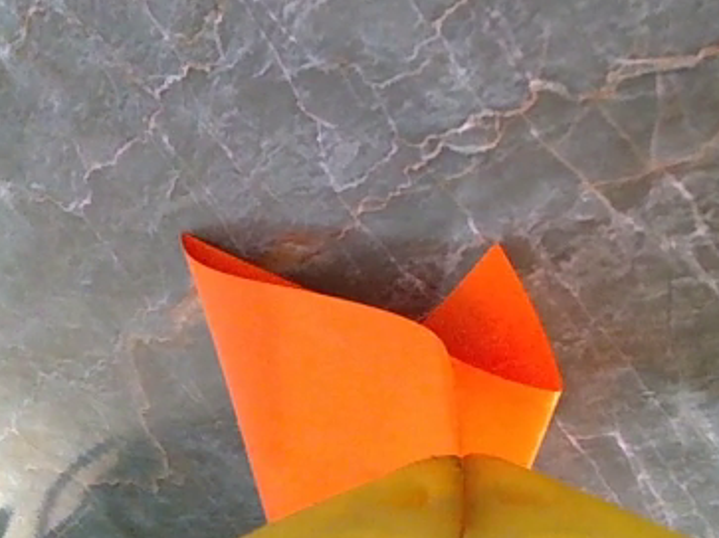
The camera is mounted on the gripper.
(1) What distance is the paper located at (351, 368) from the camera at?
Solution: 0.127 m
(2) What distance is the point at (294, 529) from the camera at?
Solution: 0.076 m
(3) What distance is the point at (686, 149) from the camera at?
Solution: 0.077 m
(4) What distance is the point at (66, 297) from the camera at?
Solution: 0.187 m
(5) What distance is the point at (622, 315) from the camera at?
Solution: 0.094 m
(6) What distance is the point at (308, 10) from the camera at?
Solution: 0.099 m
